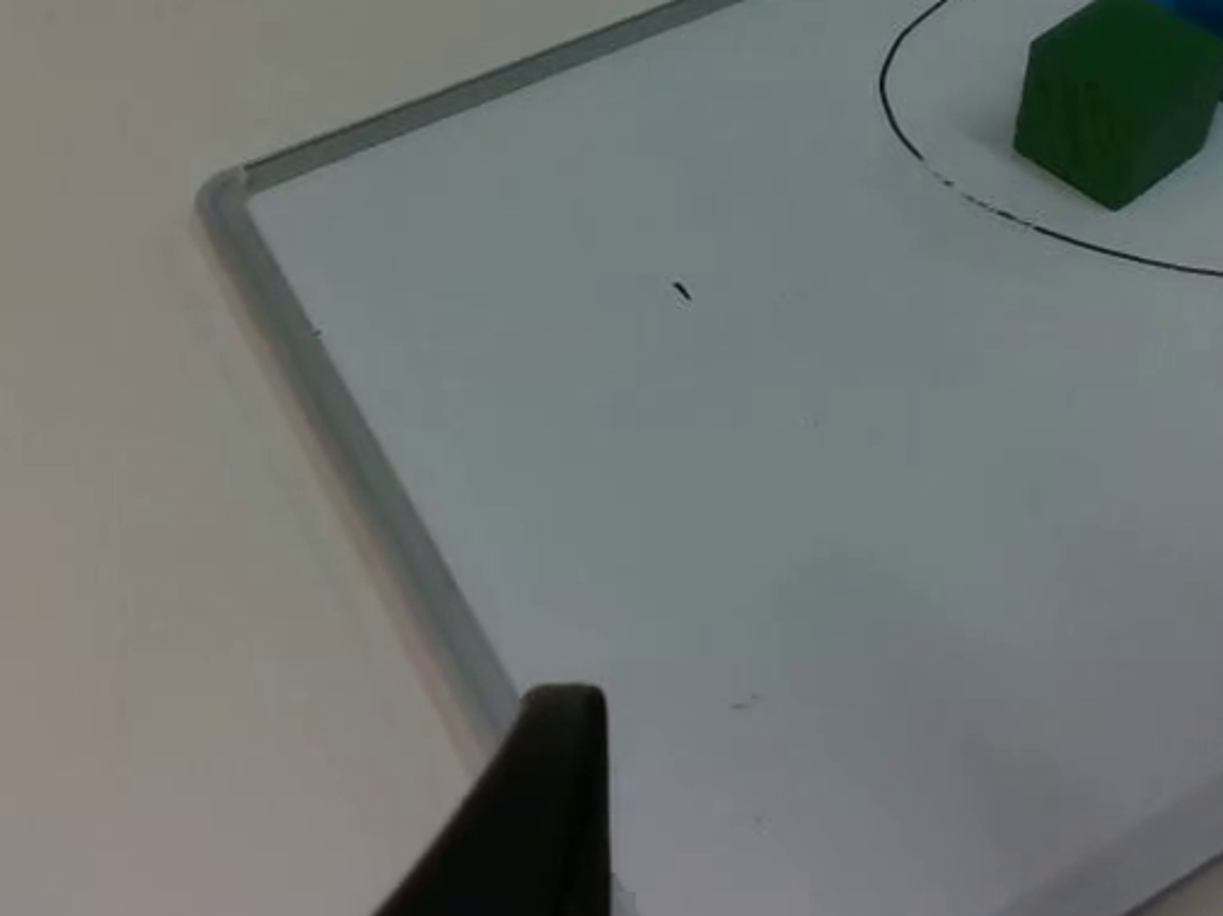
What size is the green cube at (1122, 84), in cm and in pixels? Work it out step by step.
True size ≈ 6.7 cm
Opposite edges: (1069, 181), (1164, 10)
Size in pixels = sqrt((1164 - 1069)^2 + (181 - 10)^2) = 196 px
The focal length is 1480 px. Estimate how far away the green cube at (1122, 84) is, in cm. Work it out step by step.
Distance from the camera = focal length * true size / size in pixels = 1480 * 6.7 / 196 = 50.6 cm
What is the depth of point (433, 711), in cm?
42.5
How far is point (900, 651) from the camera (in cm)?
42.9
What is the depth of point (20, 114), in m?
0.62
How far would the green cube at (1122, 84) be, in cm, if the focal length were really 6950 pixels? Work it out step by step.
Distance from the camera = focal length * true size / size in pixels = 6950 * 6.7 / 196 = 237.6 cm
